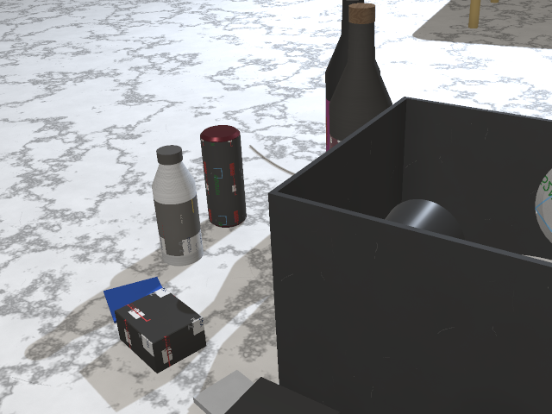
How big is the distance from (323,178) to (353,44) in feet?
0.777

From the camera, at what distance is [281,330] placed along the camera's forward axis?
573mm

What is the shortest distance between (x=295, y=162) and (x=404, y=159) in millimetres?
386

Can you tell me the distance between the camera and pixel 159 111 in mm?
1348

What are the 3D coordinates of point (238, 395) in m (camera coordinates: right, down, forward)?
(-0.035, 0.177, 0.618)

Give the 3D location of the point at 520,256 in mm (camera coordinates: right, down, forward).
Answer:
(157, 32, 417)

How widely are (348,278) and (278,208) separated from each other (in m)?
0.077

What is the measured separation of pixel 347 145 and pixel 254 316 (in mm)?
240

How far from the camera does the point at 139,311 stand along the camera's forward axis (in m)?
0.688

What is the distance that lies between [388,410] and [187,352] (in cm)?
23.0

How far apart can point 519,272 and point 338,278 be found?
14.2cm

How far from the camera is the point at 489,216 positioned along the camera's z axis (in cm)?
69.9

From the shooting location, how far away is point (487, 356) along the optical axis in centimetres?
46.1

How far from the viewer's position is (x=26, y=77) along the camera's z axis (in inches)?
63.26

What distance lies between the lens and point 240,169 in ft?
2.900

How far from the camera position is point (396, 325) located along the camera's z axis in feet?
1.631

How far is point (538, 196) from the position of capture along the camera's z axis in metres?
0.494

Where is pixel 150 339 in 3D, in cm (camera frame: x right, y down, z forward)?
(-12.2, 12.9, 64.8)
